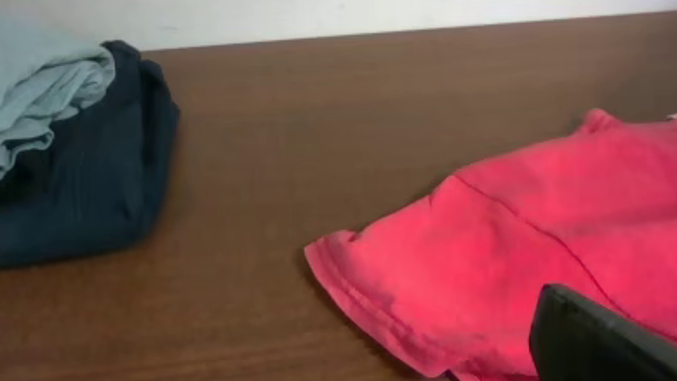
Prompt: The T-shirt at (650, 213): move left or right to align with the gripper?
Response: left

Prompt: Would the gripper fingertips undershoot the T-shirt at (650, 213) given a forward move of 5 inches? (yes/no)
Response: Yes.

